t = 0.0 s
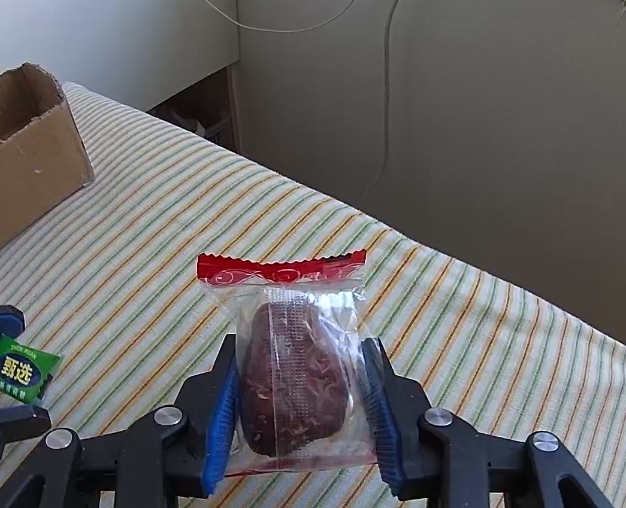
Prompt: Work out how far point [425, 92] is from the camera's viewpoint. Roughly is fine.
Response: 45 centimetres

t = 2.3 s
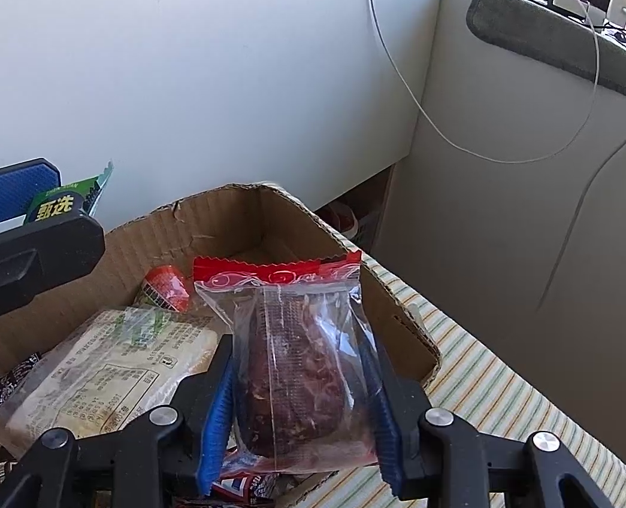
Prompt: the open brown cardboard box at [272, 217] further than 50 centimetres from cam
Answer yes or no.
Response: no

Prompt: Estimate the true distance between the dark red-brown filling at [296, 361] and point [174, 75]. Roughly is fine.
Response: 24 centimetres

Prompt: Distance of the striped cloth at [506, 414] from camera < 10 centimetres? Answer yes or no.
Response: no

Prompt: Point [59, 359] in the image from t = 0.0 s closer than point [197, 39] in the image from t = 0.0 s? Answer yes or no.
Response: yes

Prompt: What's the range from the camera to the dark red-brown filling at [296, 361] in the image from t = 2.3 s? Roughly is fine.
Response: 9 centimetres

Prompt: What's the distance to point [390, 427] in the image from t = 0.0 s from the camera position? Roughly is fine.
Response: 8 centimetres

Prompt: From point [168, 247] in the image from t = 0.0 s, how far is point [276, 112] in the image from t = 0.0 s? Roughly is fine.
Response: 52 centimetres

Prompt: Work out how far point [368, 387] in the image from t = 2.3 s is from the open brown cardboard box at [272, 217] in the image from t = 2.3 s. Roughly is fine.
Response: 17 centimetres

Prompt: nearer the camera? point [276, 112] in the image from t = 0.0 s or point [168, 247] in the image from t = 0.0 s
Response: point [168, 247] in the image from t = 0.0 s

